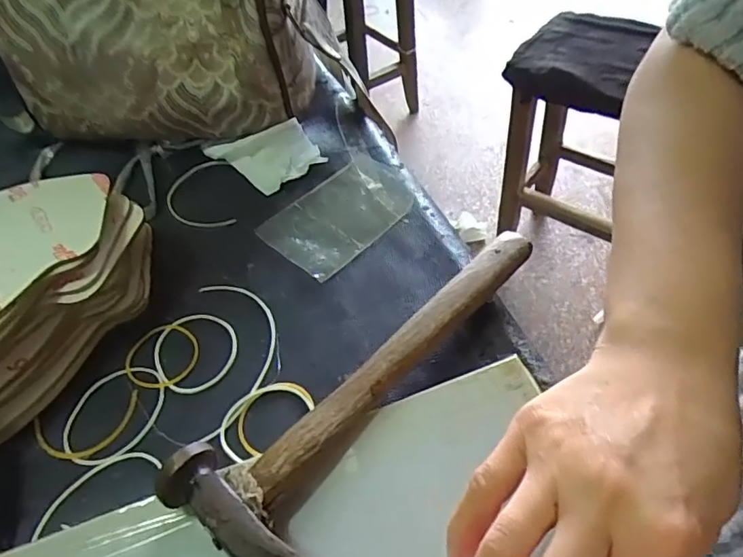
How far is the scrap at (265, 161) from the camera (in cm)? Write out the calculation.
Opposite edges: (205, 155), (300, 124)
True span: about 8.0 cm
Span in pixels = sqrt((300 - 205)^2 + (155 - 124)^2) = 100 px
Focal length: about 540 px
Distance from the camera = focal length * true span / span in pixels = 540 * 8.0 / 100 = 43.2 cm
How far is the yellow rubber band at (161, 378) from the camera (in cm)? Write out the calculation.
Opposite edges: (125, 358), (198, 358)
True span: about 4.5 cm
Span in pixels = 198 - 125 = 73 px
Distance from the camera = focal length * true span / span in pixels = 540 * 4.5 / 73 = 33.3 cm
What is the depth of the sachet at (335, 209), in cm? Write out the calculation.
Opposite edges: (287, 258), (399, 172)
True span: about 10.4 cm
Span in pixels = sqrt((399 - 287)^2 + (258 - 172)^2) = 141 px
Distance from the camera = focal length * true span / span in pixels = 540 * 10.4 / 141 = 39.8 cm
